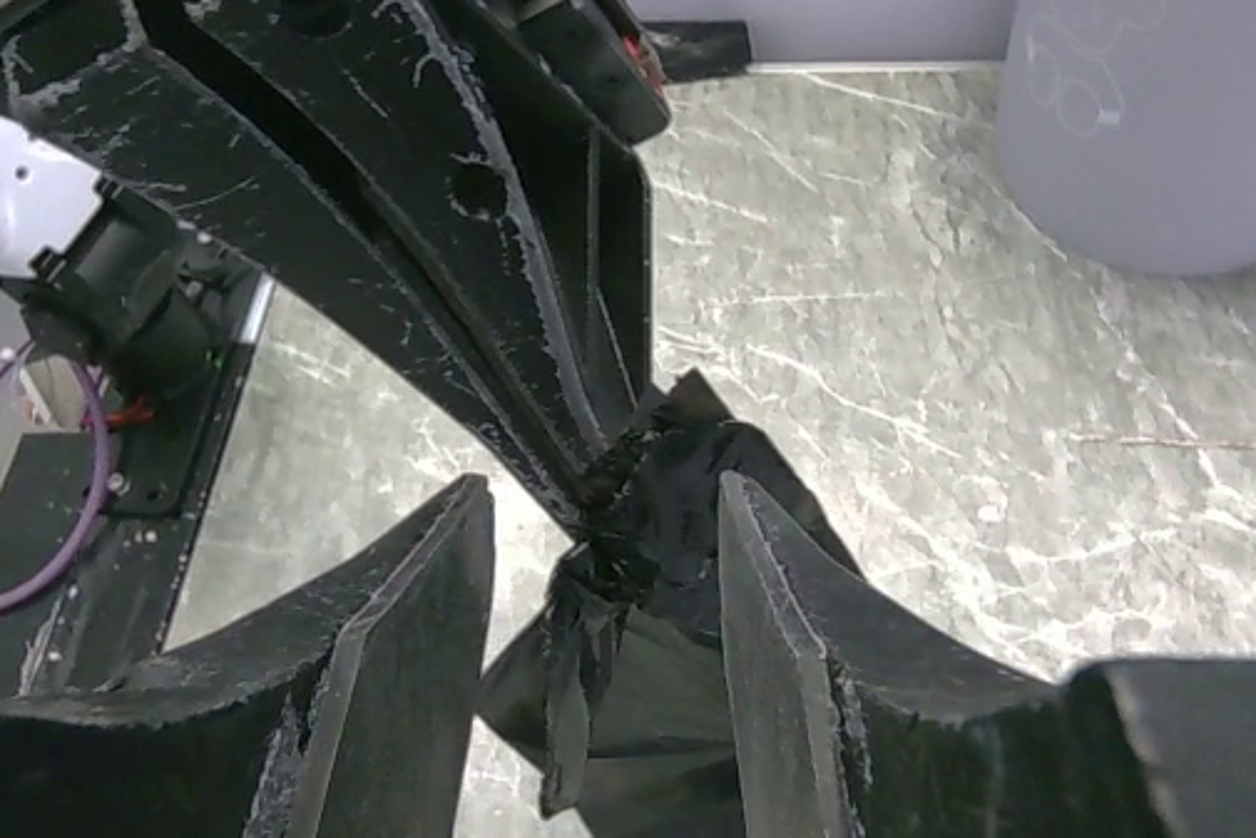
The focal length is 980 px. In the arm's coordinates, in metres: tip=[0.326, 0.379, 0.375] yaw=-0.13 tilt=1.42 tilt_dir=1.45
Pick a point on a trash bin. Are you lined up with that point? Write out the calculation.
Trash bin: pixel (1212, 58)
Spot straight below the gripper: (614, 548)
Error right in the image ≈ 0.247 m
Error up in the image ≈ 0.288 m
Image right, in the arm's axes = (cos(yaw), sin(yaw)) = (cos(-0.13), sin(-0.13)) = (0.992, -0.130)
Image up, in the arm's axes = (-sin(yaw), cos(yaw)) = (0.130, 0.992)
Move = error right × image right + error up × image up = 0.247 × (0.992, -0.130) + 0.288 × (0.130, 0.992) = (0.282, 0.254) m
Goal = tip + move = (0.326, 0.379) + (0.282, 0.254) = (0.608, 0.633) m
Distance to move = √(0.282² + 0.254²) = 0.380 m
Lined up (within 0.02 m)? 0.380 ≥ 0.02, so no
